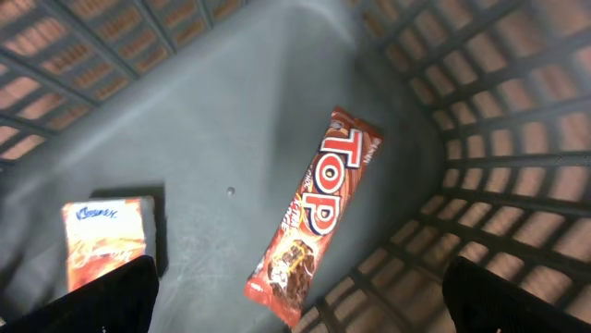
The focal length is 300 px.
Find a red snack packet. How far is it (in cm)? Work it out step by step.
Position in the image: (278, 283)
Opposite edges: (269, 307), (362, 121)
Size in the image = √((362 - 269)² + (307 - 121)²) = 208 px
Actual size ≈ 17.4 cm
Depth = focal length · actual size / size in the image = 300 · 17.4 / 208 = 25.1 cm
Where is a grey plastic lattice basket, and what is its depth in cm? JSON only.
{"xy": [463, 72], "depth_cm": 21.6}
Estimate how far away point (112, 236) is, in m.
0.212
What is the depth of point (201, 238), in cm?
24.7
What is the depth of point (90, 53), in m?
0.181
